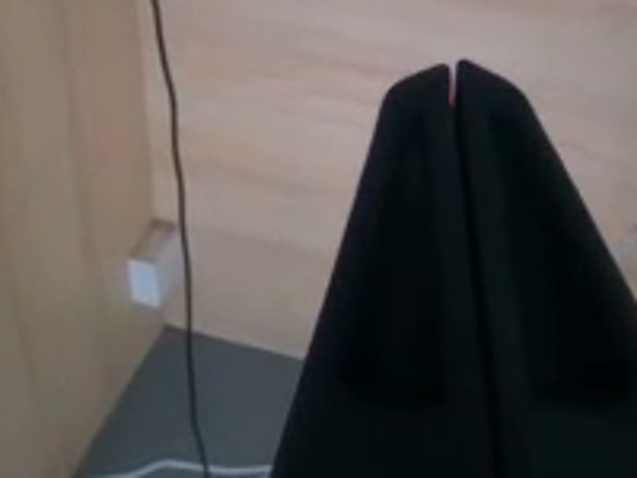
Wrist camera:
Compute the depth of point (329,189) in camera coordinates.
Approximately 1.32 m.

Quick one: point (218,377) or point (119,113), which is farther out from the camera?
Point (218,377).

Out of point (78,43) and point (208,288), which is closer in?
Point (78,43).

